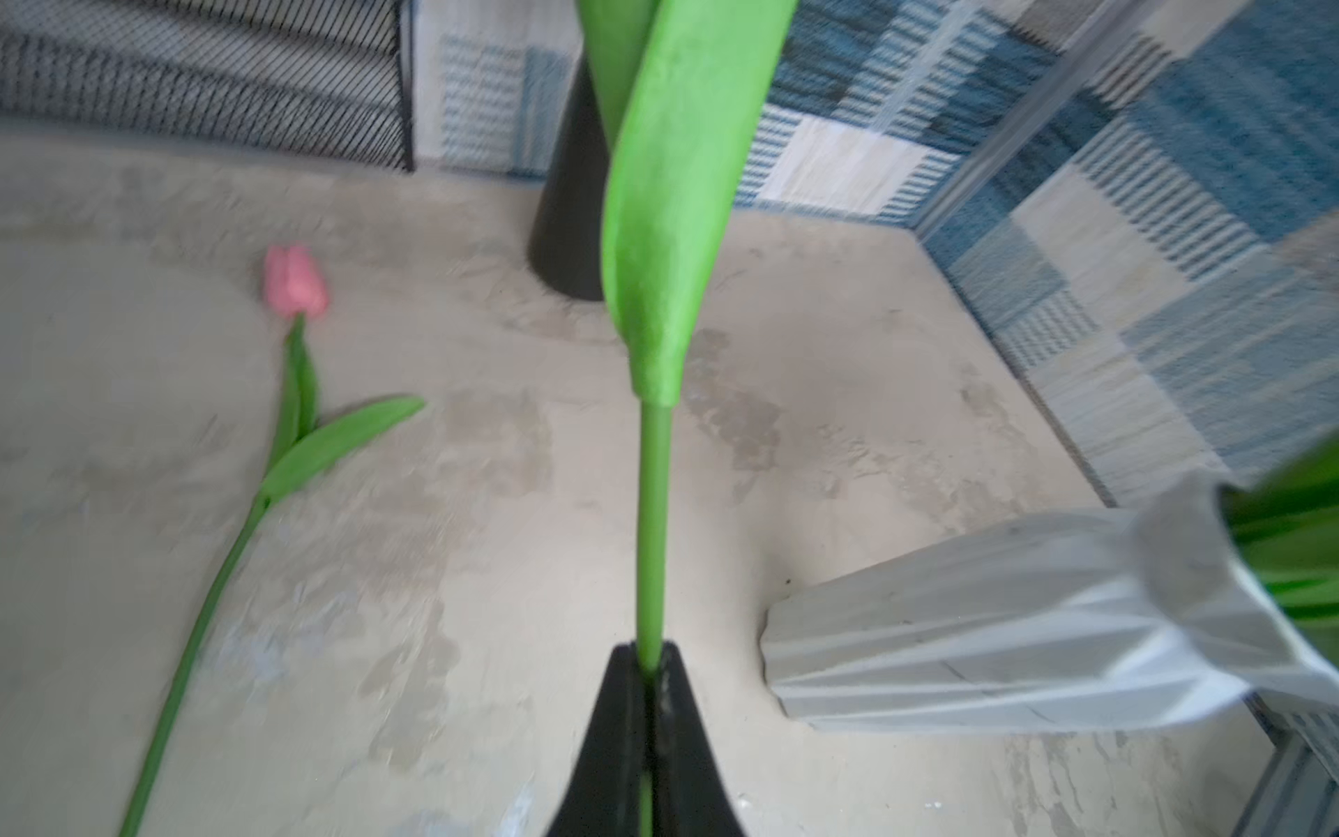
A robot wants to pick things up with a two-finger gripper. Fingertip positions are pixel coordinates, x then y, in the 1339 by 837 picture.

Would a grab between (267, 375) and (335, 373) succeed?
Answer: Yes

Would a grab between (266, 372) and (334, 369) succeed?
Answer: Yes

